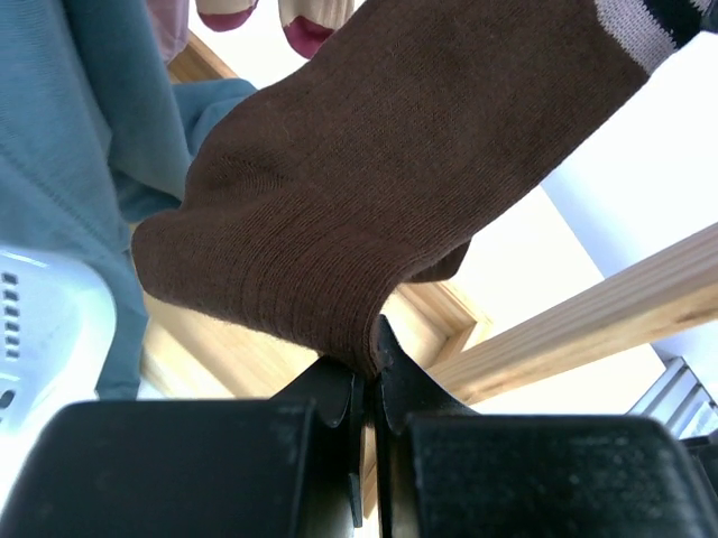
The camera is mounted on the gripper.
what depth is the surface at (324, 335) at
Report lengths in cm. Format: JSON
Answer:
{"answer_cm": 9.7}
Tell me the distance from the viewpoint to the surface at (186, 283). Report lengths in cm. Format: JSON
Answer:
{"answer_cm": 11.4}
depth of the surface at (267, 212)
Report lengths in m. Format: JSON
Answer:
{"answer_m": 0.108}
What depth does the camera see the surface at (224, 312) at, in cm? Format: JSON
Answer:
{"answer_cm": 11.0}
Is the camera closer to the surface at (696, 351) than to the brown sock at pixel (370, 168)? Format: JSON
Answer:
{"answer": false}
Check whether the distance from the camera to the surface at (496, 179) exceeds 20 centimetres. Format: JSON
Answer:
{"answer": false}
